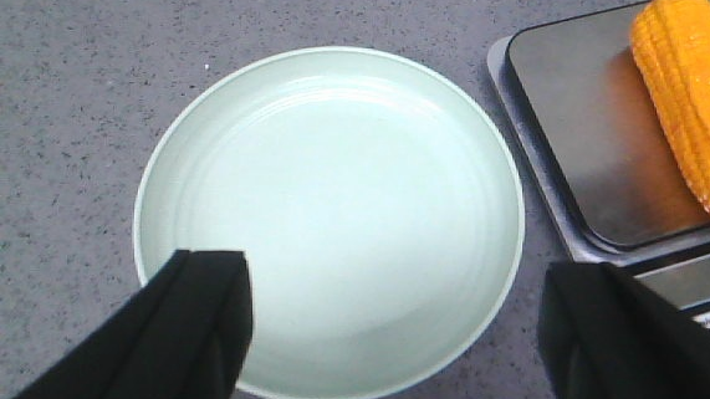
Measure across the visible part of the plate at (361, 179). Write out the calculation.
Actual span ≈ 19.6 cm
Opposite edges: (211, 87), (459, 355)
Apparent span = √((459 − 211)² + (355 − 87)²) = 365 px
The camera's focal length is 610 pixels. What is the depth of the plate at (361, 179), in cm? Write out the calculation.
Distance from the camera = focal length × actual span ÷ apparent span = 610 × 19.6 ÷ 365 = 32.8 cm
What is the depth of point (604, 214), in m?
0.31
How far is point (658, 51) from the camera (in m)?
0.33
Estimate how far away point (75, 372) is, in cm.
7.7
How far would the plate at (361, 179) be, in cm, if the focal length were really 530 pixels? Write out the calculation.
Distance from the camera = focal length × actual span ÷ apparent span = 530 × 19.6 ÷ 365 = 28.5 cm
